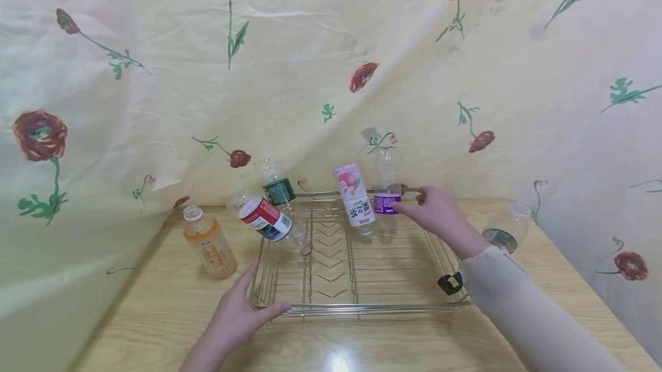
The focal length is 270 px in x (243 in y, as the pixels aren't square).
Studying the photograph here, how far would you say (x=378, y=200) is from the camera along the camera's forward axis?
631mm

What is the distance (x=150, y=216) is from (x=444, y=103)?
2.369 feet

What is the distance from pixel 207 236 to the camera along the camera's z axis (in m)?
0.503

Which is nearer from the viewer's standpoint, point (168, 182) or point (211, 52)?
point (211, 52)

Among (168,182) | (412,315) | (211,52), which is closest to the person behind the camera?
(211,52)

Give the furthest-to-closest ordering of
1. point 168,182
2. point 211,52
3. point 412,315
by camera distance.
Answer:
point 168,182 → point 412,315 → point 211,52

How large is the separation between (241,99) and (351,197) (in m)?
0.326

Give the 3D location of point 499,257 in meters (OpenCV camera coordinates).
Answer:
(0.228, 0.107, 0.367)

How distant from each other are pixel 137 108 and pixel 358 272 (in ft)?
1.876

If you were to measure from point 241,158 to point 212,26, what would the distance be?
322mm

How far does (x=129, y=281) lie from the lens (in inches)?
23.43

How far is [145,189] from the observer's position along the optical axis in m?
0.580

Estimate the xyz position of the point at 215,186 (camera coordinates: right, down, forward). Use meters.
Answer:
(-0.318, 0.001, 0.737)

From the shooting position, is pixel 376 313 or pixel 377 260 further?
pixel 377 260

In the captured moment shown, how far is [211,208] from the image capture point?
797 millimetres

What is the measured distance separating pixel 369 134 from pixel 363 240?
0.294 meters

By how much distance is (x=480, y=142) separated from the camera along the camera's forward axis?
64.0 centimetres

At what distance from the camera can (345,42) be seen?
1.579ft

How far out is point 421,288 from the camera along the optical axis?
1.903ft

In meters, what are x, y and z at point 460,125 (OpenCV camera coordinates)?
(0.298, -0.153, 0.621)

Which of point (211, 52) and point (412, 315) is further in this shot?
point (412, 315)

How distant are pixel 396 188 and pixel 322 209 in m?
0.200

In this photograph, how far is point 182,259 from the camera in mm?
657
